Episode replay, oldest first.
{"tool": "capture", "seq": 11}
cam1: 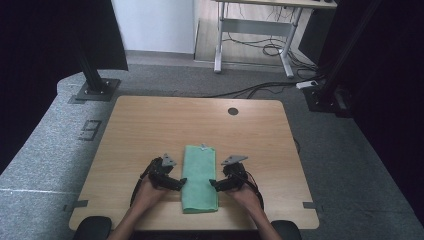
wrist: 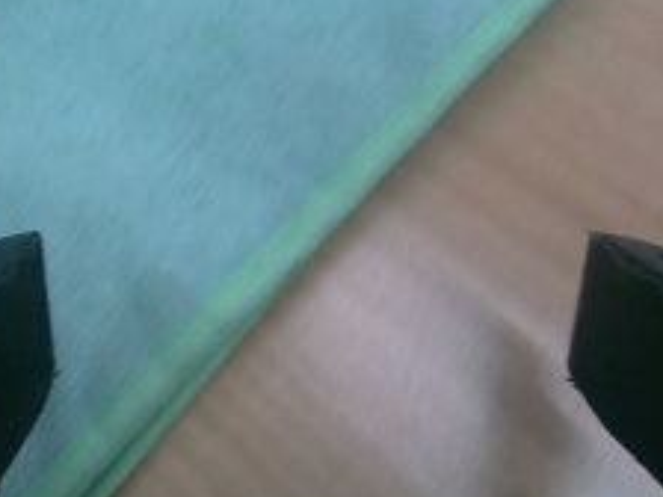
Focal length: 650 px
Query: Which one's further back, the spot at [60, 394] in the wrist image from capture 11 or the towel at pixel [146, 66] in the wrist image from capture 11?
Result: The towel at pixel [146, 66] in the wrist image from capture 11.
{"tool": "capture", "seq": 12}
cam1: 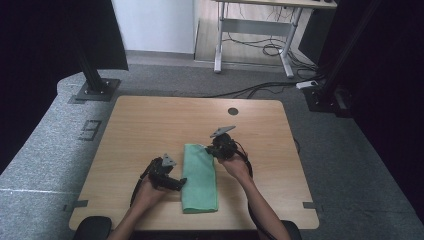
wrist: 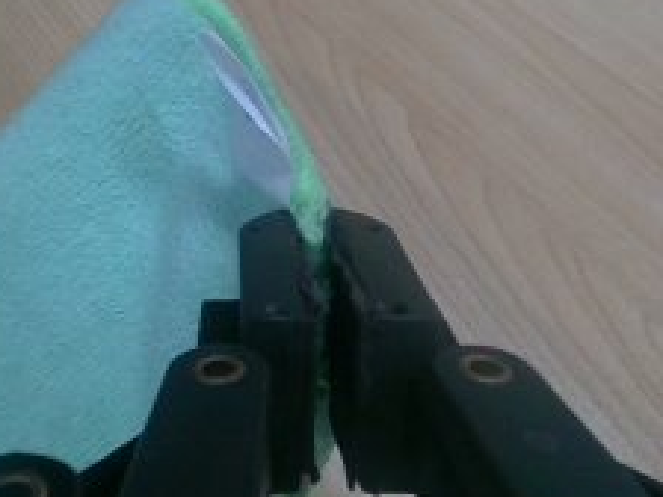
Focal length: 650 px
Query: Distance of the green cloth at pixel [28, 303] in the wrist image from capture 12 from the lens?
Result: 0.149 m.
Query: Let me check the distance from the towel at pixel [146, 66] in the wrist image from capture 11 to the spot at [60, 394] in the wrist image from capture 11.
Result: 0.071 m.
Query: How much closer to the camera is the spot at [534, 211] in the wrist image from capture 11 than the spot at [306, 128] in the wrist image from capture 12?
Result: 0.060 m.
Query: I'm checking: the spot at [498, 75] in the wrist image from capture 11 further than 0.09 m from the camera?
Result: Yes.
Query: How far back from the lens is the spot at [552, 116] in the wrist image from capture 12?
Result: 0.199 m.
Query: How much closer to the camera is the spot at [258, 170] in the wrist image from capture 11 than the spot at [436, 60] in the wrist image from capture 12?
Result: 0.080 m.
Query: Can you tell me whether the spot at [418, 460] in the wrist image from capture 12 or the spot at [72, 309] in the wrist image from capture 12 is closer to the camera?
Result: The spot at [418, 460] in the wrist image from capture 12.
